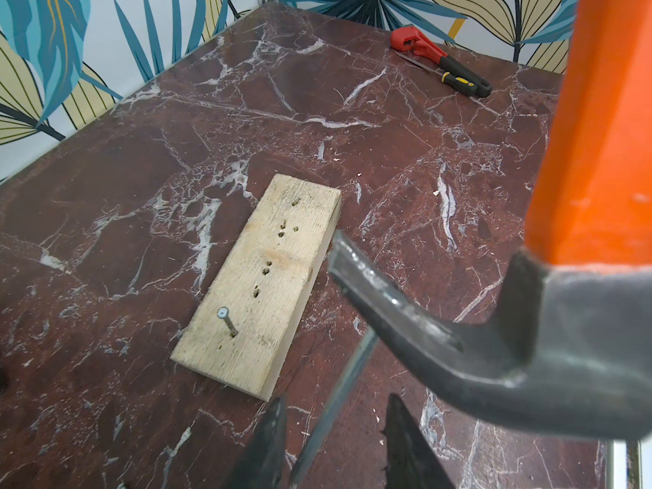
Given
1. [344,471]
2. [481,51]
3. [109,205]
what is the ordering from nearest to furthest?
[344,471]
[109,205]
[481,51]

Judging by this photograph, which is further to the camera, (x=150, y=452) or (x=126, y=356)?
(x=126, y=356)

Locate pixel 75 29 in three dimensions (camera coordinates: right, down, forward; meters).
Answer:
(-0.363, -0.293, 0.434)

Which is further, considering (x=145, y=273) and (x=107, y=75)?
(x=107, y=75)

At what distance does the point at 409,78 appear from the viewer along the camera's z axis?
0.499 metres

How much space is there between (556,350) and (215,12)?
2.557ft

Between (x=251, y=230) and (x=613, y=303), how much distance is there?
0.277 metres

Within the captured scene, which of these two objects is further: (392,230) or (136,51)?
(136,51)

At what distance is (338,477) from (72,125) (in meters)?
0.586

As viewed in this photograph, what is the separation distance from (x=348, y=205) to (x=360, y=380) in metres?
0.187

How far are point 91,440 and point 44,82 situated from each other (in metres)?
0.455

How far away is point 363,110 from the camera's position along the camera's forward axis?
0.457m

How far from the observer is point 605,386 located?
2.34 inches

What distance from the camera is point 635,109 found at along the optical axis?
47 mm

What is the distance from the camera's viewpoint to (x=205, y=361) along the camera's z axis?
0.777ft

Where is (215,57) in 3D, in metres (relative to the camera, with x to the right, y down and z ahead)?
(-0.202, -0.322, 0.544)

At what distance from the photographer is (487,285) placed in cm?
30.3

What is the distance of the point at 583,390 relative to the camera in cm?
6.0

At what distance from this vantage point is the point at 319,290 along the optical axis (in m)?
0.307

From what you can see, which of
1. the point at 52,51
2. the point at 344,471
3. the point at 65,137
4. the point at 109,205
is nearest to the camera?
the point at 344,471

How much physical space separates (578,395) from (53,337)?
391mm

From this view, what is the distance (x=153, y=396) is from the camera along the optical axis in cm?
26.2

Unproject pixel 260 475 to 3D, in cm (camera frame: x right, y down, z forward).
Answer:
(-1.4, 4.7, 6.5)
